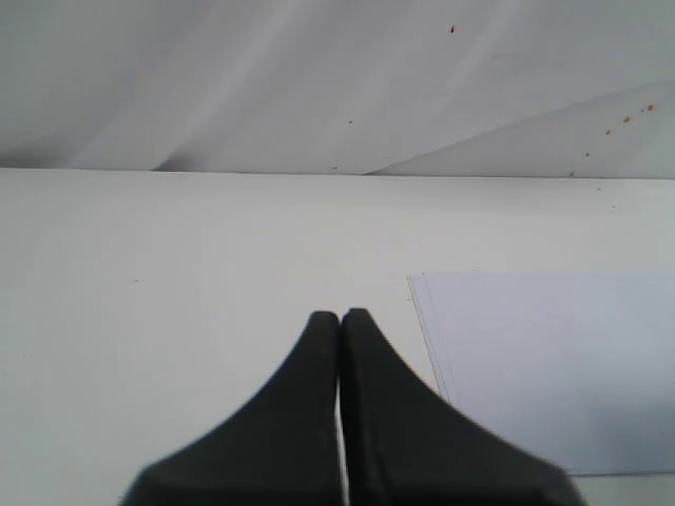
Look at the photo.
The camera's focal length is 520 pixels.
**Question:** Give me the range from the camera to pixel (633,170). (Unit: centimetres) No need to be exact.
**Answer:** 73 centimetres

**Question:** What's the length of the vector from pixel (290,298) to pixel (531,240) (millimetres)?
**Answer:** 273 millimetres

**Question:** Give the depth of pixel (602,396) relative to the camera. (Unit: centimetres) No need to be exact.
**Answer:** 38 centimetres

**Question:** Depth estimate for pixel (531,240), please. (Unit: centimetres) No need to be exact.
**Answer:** 56 centimetres

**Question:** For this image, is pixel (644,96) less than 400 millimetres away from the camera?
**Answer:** No

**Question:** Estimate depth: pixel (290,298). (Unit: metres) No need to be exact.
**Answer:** 0.47 metres

